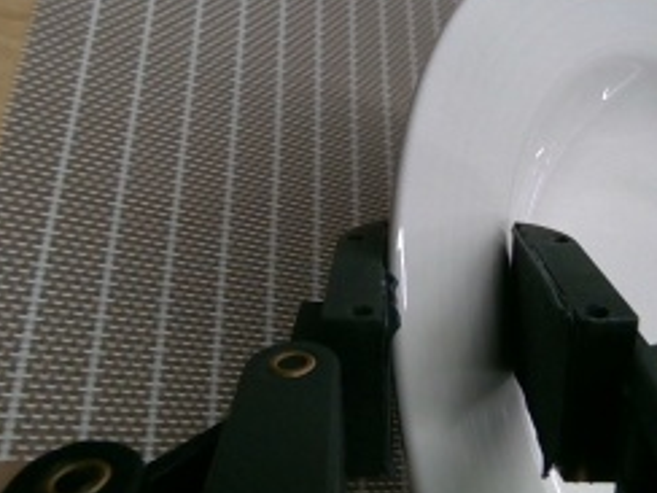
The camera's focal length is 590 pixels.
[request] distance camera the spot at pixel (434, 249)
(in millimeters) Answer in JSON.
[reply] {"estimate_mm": 85}
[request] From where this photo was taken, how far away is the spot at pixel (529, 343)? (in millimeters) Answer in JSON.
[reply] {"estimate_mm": 84}
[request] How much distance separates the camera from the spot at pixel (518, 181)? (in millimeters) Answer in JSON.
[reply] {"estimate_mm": 104}
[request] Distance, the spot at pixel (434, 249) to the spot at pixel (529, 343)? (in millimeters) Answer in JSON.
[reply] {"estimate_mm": 20}
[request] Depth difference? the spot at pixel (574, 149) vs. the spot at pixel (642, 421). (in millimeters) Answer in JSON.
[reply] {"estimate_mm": 76}
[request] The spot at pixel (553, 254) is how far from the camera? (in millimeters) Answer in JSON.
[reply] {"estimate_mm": 84}
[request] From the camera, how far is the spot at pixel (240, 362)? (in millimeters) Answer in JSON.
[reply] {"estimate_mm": 144}
